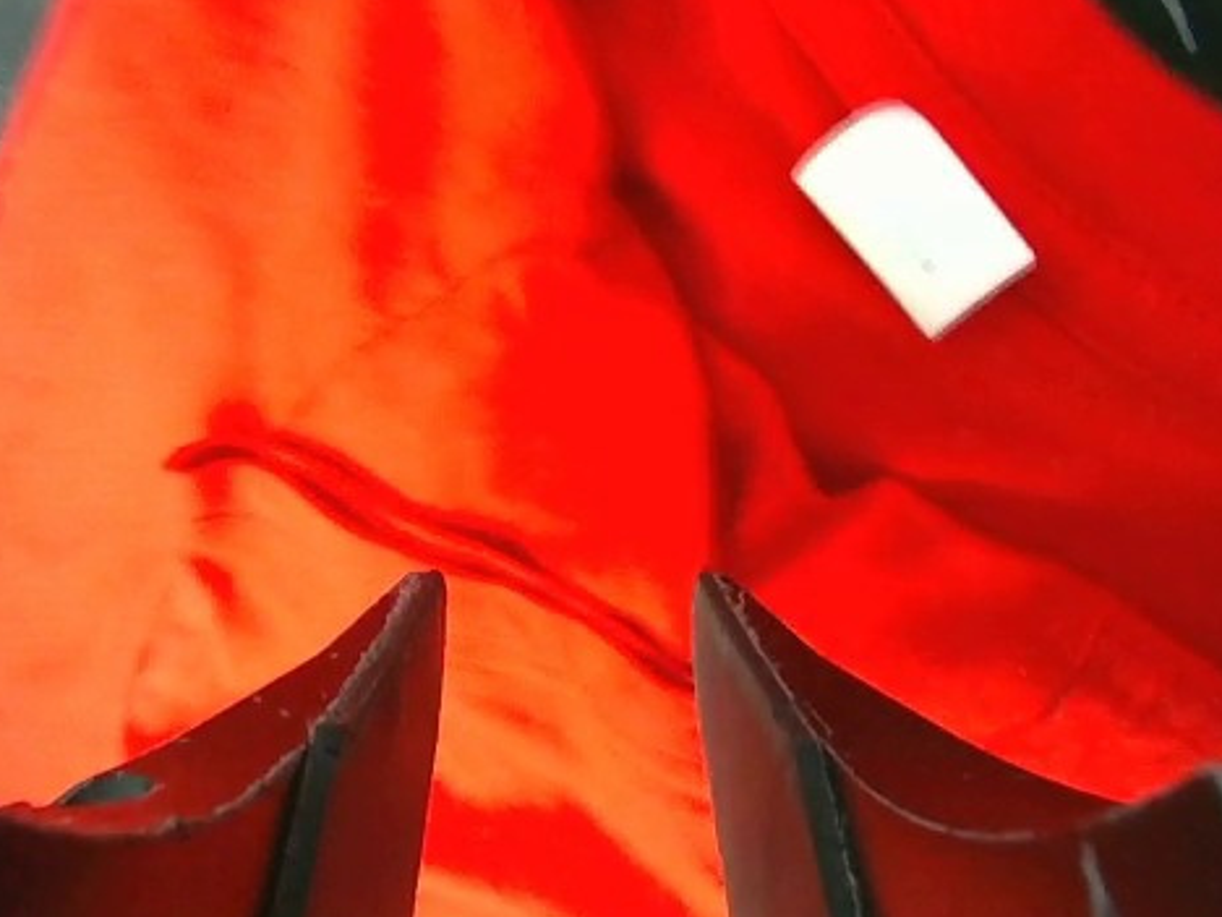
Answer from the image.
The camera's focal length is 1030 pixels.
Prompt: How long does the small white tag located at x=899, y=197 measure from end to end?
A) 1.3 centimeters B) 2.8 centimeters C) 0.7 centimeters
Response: B

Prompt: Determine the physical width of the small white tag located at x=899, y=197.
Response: 1.6 centimeters

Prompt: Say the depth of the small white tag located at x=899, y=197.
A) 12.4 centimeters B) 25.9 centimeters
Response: A

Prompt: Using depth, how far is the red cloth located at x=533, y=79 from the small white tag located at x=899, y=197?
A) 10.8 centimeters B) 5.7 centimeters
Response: B

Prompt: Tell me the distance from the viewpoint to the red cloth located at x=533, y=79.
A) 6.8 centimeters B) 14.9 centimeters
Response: B

